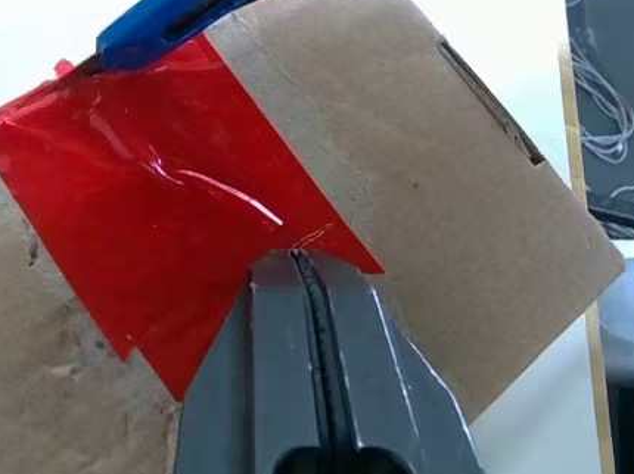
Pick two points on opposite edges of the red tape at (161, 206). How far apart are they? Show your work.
Actual span ~ 5.2 cm
Edge pixels: (63, 271), (276, 132)
Apparent span = sqrt((276 - 63)**2 + (271 - 132)**2) = 254 px
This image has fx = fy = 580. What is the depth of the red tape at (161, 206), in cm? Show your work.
Depth = focal length * actual span / apparent span = 580 * 5.2 / 254 = 11.9 cm
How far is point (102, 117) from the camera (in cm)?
11.4
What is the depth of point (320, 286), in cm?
8.0
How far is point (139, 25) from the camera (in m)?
0.101
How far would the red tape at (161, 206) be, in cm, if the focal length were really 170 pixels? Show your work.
Depth = focal length * actual span / apparent span = 170 * 5.2 / 254 = 3.5 cm
